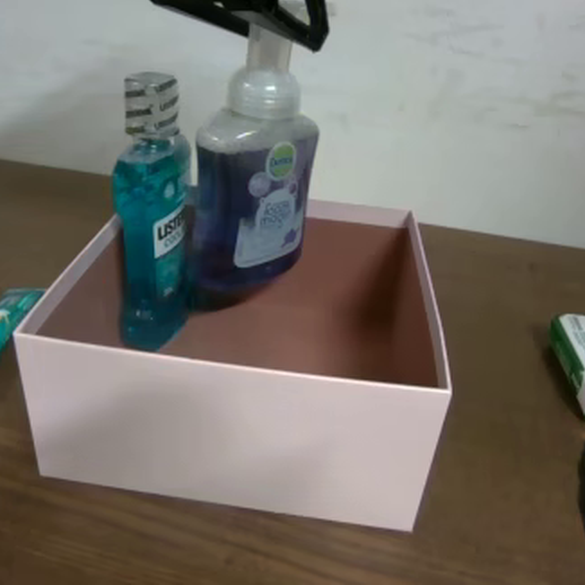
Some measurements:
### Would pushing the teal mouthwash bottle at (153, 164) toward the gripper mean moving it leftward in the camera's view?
no

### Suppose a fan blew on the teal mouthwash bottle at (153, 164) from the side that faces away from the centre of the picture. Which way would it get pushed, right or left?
right

